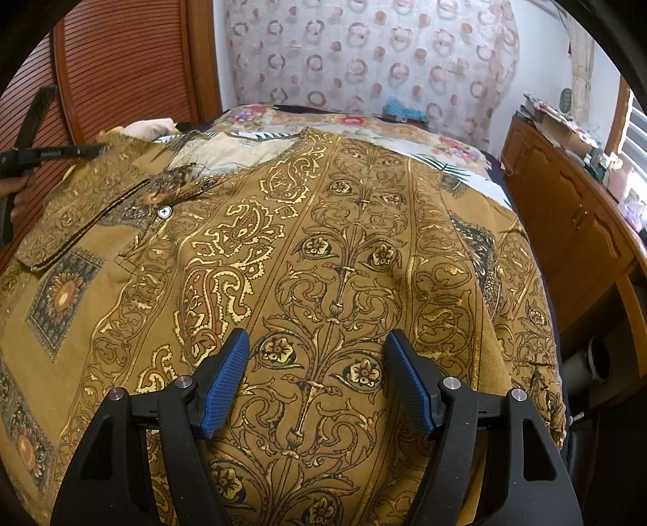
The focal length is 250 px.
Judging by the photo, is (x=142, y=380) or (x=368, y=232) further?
(x=368, y=232)

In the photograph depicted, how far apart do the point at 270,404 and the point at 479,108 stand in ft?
6.982

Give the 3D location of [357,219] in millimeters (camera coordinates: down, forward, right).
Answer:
(-35, 178, 30)

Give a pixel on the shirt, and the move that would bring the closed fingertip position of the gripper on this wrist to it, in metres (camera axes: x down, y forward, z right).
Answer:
(324,251), offset (-0.047, 0.030, 0.004)

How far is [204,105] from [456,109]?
1723 mm

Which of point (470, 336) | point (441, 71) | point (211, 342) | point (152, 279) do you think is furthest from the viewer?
point (441, 71)

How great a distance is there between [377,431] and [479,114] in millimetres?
2114

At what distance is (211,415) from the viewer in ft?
0.200

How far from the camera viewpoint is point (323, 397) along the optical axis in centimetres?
10.4

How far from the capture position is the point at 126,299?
133mm

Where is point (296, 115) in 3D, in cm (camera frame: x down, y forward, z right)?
(-82.7, 116.7, -10.6)

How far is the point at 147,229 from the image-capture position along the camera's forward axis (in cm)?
16.8

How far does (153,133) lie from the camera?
0.324 metres

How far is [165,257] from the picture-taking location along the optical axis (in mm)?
155

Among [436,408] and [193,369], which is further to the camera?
[193,369]

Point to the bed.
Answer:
(364, 121)

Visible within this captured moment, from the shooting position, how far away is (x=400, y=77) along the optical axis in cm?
136.4

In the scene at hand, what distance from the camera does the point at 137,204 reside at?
0.202 metres

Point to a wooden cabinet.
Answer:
(566, 211)

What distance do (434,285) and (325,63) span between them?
203.6cm
